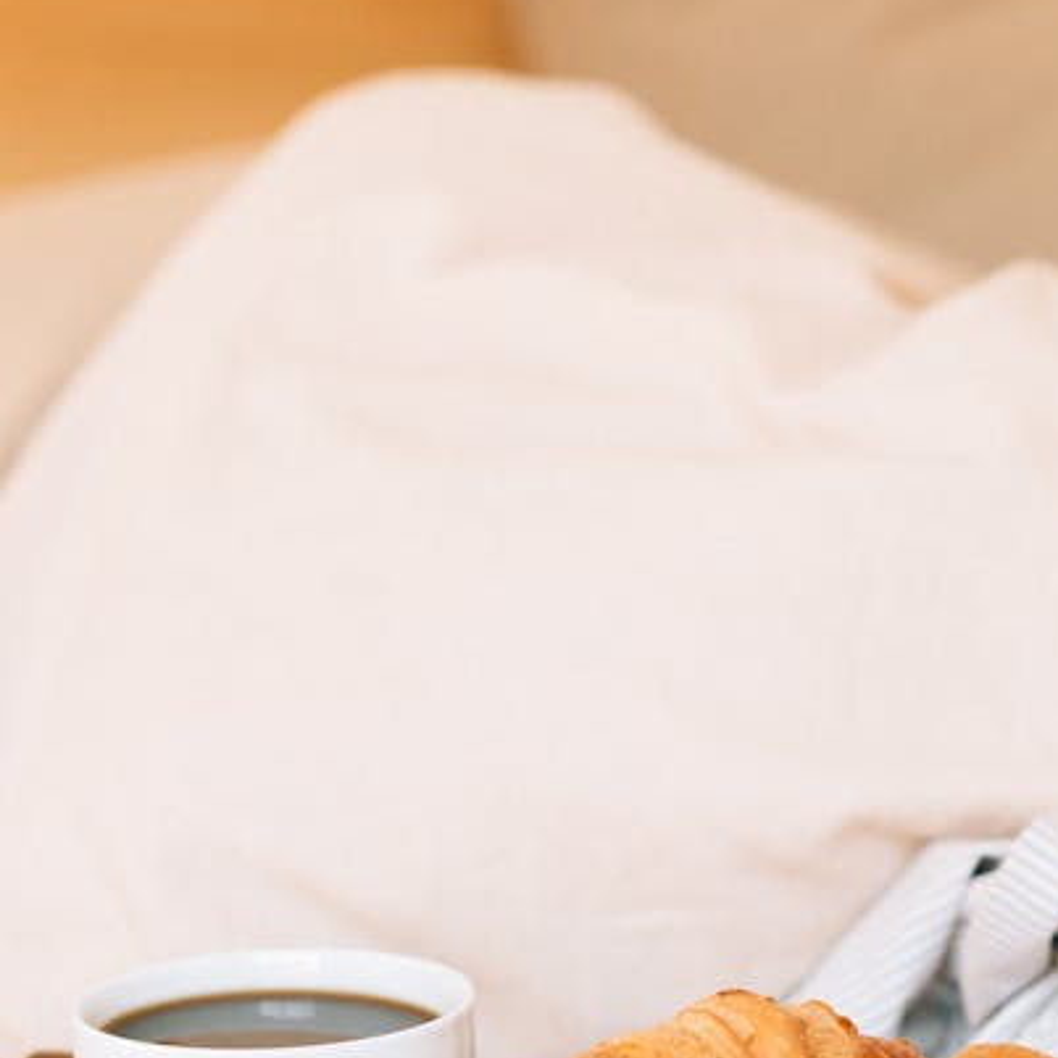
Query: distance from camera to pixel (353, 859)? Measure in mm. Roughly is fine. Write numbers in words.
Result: one thousand one hundred twenty-six millimetres
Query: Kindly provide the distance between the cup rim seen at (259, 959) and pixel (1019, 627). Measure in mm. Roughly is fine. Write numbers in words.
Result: two hundred thirty-six millimetres
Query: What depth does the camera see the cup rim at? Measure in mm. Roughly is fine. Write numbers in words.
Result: one thousand eighteen millimetres
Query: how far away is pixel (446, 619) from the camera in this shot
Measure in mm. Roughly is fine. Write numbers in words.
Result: one thousand one hundred forty-one millimetres
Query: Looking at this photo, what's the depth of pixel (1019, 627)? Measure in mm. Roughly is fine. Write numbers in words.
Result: one thousand one hundred twenty millimetres
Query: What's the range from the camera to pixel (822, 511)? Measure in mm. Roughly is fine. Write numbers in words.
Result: one thousand one hundred forty-two millimetres
